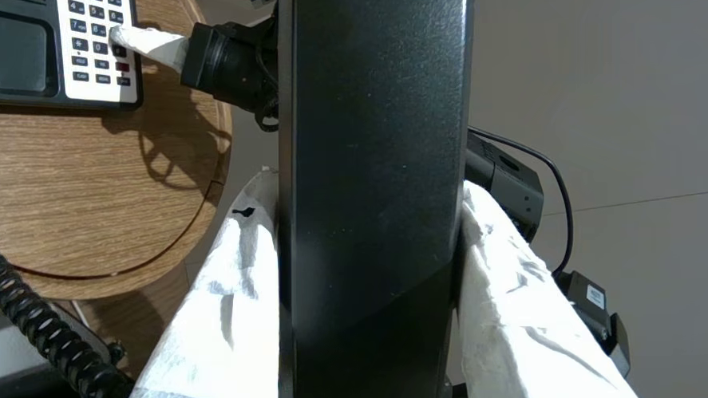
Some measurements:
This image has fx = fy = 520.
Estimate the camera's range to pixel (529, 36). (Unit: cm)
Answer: about 88.8 cm
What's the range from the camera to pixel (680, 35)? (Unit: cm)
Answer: about 79.5 cm
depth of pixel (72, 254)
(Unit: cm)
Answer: about 43.5 cm
